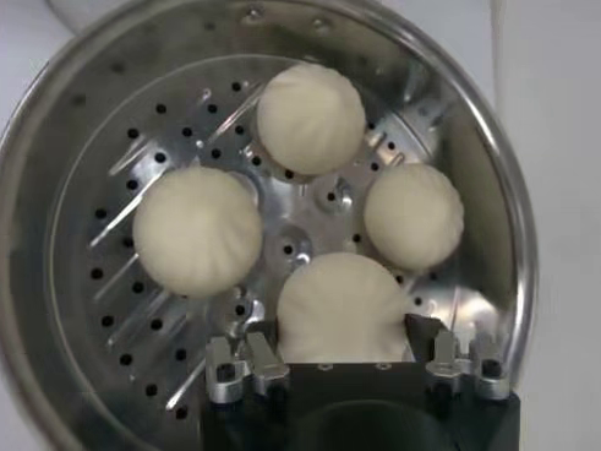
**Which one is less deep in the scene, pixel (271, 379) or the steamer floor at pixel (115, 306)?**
pixel (271, 379)

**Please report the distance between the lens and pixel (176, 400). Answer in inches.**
9.6

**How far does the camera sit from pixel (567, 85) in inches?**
17.6

